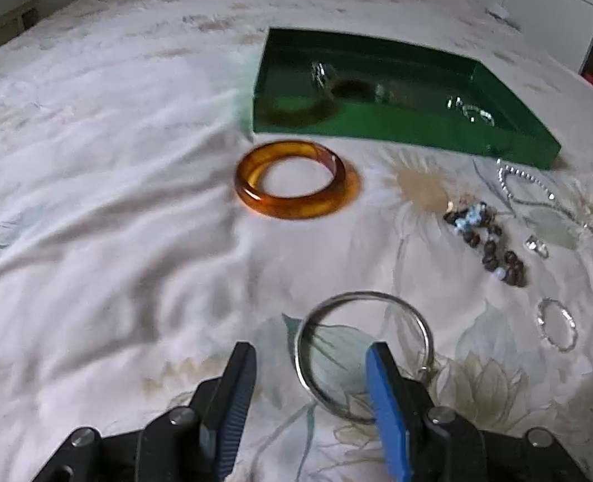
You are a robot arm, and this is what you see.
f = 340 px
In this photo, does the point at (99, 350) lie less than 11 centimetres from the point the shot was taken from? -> No.
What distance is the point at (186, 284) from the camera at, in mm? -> 175 millimetres.
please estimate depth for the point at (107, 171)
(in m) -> 0.227 metres.
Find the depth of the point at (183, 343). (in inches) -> 6.1 inches.
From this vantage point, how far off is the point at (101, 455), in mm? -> 61 millimetres.
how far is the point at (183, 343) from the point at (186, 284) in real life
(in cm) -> 3.3 centimetres.
